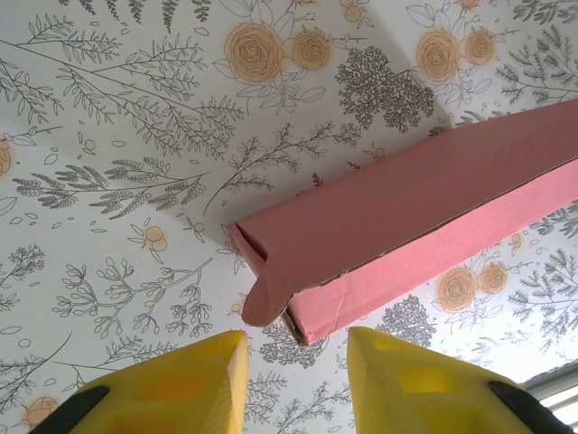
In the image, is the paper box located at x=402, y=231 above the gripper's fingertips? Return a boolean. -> True.
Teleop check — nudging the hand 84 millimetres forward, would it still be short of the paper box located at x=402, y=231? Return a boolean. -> false
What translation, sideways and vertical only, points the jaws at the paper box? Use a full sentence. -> To face the paper box head-on, the hand should translate 42 millimetres right and 5 millimetres up.
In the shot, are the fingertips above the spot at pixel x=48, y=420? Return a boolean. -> True.
